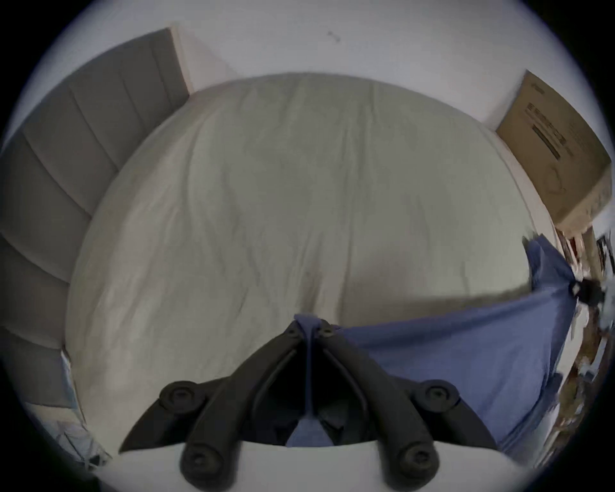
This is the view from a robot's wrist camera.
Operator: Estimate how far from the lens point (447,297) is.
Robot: 170 mm
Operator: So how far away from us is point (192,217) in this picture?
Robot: 213 mm
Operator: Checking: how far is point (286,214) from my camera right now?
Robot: 212 mm
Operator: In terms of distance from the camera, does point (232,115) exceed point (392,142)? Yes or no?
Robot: yes
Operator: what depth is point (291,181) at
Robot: 235 mm
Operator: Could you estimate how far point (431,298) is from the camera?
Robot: 170 mm
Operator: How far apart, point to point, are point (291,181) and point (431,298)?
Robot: 227 mm
